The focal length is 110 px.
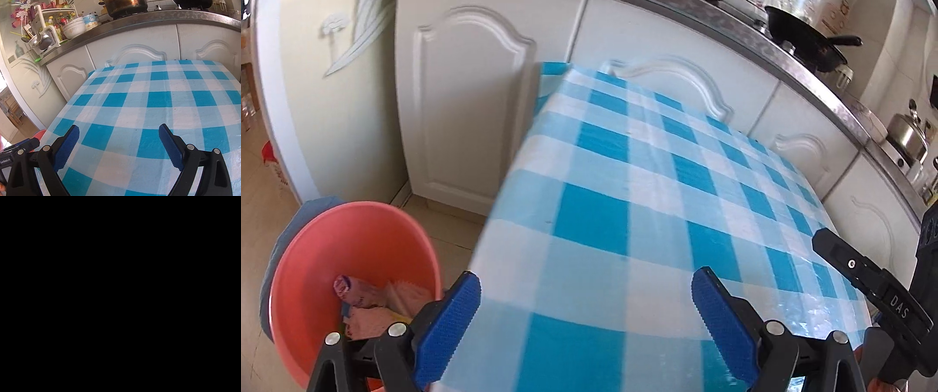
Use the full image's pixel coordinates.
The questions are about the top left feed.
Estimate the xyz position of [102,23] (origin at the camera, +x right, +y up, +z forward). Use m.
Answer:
(-0.156, 0.670, 0.764)

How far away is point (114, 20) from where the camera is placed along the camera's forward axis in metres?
0.325

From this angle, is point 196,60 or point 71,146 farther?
point 196,60

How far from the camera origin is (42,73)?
0.641 m

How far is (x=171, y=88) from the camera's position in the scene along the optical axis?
0.825ft

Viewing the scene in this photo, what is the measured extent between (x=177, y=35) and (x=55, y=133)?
532 mm

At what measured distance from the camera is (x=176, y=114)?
187mm

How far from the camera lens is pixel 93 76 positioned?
1.511 ft

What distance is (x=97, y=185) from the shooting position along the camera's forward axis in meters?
0.118

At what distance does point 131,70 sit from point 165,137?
333 mm

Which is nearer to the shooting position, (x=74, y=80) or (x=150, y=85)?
(x=150, y=85)

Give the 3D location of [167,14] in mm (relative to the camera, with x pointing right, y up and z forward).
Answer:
(165, 294, 257)

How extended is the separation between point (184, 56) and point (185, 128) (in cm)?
34.2

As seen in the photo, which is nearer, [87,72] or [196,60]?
[196,60]

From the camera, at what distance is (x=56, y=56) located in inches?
20.93

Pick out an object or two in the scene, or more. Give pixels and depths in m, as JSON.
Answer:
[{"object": "blue-and-white checked plastic cloth", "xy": [153, 103], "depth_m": 0.229}]

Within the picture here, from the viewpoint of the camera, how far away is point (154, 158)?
0.137m

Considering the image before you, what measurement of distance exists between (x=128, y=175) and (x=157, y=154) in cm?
5.4
